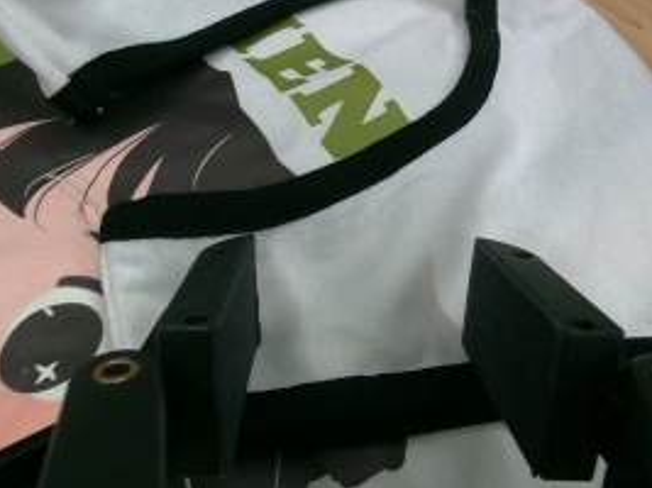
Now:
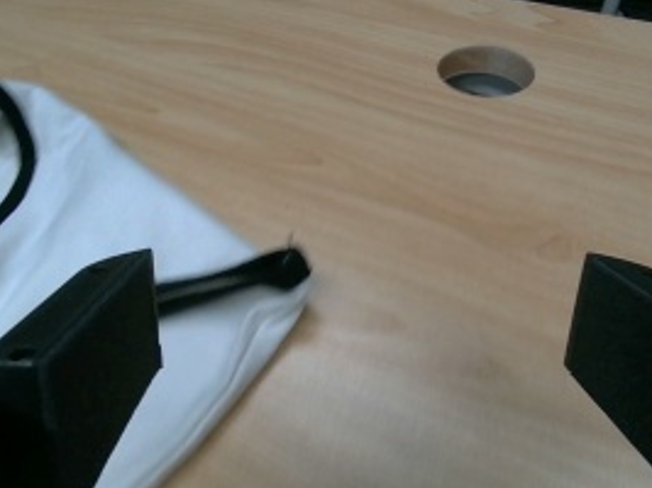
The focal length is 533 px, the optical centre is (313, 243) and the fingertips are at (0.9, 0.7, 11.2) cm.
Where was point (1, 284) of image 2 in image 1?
[476, 221]
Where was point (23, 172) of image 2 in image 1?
[481, 45]
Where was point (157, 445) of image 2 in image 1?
out of view
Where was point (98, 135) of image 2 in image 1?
[613, 36]
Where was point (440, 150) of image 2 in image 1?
out of view
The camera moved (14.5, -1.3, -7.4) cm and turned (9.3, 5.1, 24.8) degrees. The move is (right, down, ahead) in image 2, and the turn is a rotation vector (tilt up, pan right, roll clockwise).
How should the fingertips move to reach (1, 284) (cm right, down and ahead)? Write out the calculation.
Same point in image 1: (476, 221)
Lens distortion: small
With the camera's turn undone = (476, 221) rotated by (-9.3, -5.1, -24.8) degrees = (421, 250)
Parallax in x = 421 - 1 = 420 px
Pixels from centre = 421 - 313 = 108 px
Depth = (focal length × move right - pixels from centre × move ahead) / parallax = (533 × 14.5 - 108 × (-7.4)) / 420 = (7728.5 - (-799.2)) / 420 = 8527.7 / 420 = 20.3 cm
Right of the camera = (x - centre x) × depth / focal length = (1 - 313) × 20.3 / 533 = -11.9 cm
Down from the camera = (y - centre y) × depth / focal length = (284 - 243) × 20.3 / 533 = 1.6 cm
From the fingertips = (right, down, depth) - fingertips = (-11.9, 1.6, 20.3) - (0.9, 0.7, 11.2) = (-12.8, 0.9, 9.1) cm
Between the fingers? no
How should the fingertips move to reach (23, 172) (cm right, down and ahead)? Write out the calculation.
Same point in image 1: (481, 45)
Lens distortion: small
With the camera's turn undone = (481, 45) rotated by (-9.3, -5.1, -24.8) degrees = (351, 101)
Parallax in x = 351 - 23 = 328 px
Pixels from centre = 351 - 313 = 38 px
Depth = (focal length × move right - pixels from centre × move ahead) / parallax = (533 × 14.5 - 38 × (-7.4)) / 328 = (7728.5 - (-281.2)) / 328 = 8009.7 / 328 = 24.4 cm
Right of the camera = (x - centre x) × depth / focal length = (23 - 313) × 24.4 / 533 = -13.3 cm
Down from the camera = (y - centre y) × depth / focal length = (172 - 243) × 24.4 / 533 = -3.3 cm
From the fingertips = (right, down, depth) - fingertips = (-13.3, -3.3, 24.4) - (0.9, 0.7, 11.2) = (-14.2, -4.0, 13.2) cm
Between the fingers? no
